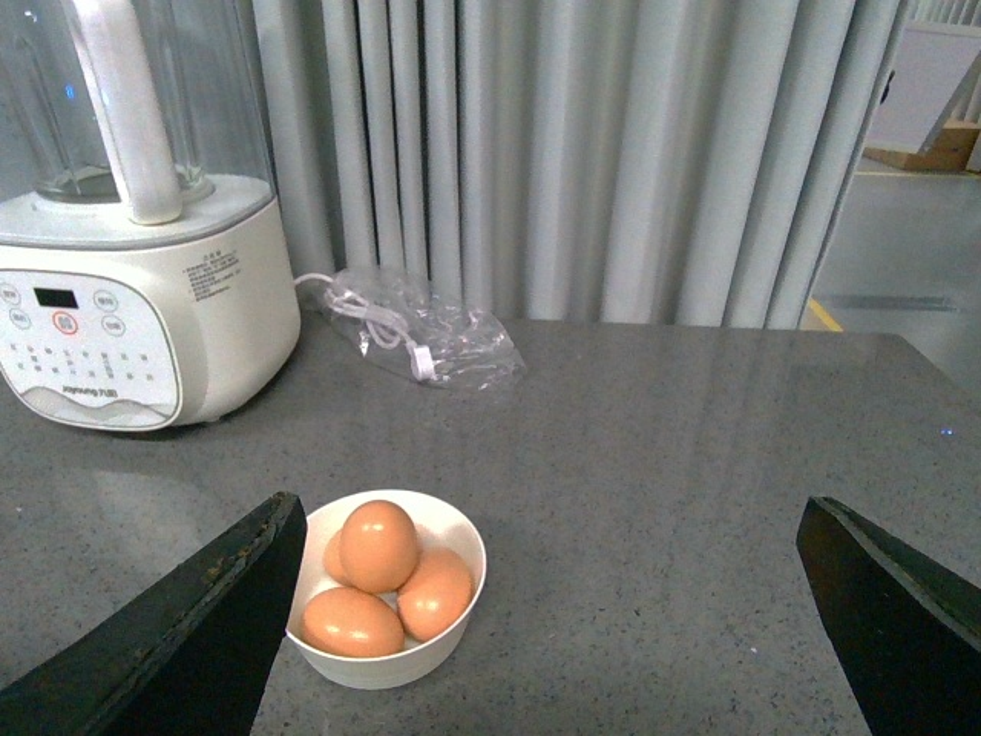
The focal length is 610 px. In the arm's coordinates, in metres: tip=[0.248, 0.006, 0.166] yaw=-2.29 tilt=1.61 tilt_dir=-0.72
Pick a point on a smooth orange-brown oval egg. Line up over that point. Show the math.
Smooth orange-brown oval egg: at (379, 543)
Going straight down, the gripper lands: below the picture
Gap right in the picture ~ -0.070 m
Gap up in the picture ~ 0.161 m
Picture right, in the arm's axes = (cos(yaw), sin(yaw)) = (cos(-2.29), sin(-2.29)) = (-0.659, -0.752)
Picture up, in the arm's axes = (-sin(yaw), cos(yaw)) = (0.752, -0.659)
Move = gap right * picture right + gap up * picture up = -0.070 * (-0.659, -0.752) + 0.161 * (0.752, -0.659) = (0.167, -0.053) m
Goal = tip + move = (0.248, 0.006) + (0.167, -0.053) = (0.415, -0.047) m
Length of the move = sqrt(0.167**2 + (-0.053)**2) = 0.175 m
Lined up before the move (within 0.02 m)? 0.175 >= 0.02, so no
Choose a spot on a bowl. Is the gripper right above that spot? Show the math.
Bowl: at (445, 528)
Going straight down, the gripper lands: below the picture
Gap right in the picture ~ -0.041 m
Gap up in the picture ~ 0.214 m
Picture right, in the arm's axes = (cos(yaw), sin(yaw)) = (cos(-2.29), sin(-2.29)) = (-0.659, -0.752)
Picture up, in the arm's axes = (-sin(yaw), cos(yaw)) = (0.752, -0.659)
Move = gap right * picture right + gap up * picture up = -0.041 * (-0.659, -0.752) + 0.214 * (0.752, -0.659) = (0.188, -0.110) m
Goal = tip + move = (0.248, 0.006) + (0.188, -0.110) = (0.436, -0.104) m
Length of the move = sqrt(0.188**2 + (-0.110)**2) = 0.218 m
Lined up (within 0.02 m)? 0.218 >= 0.02, so no
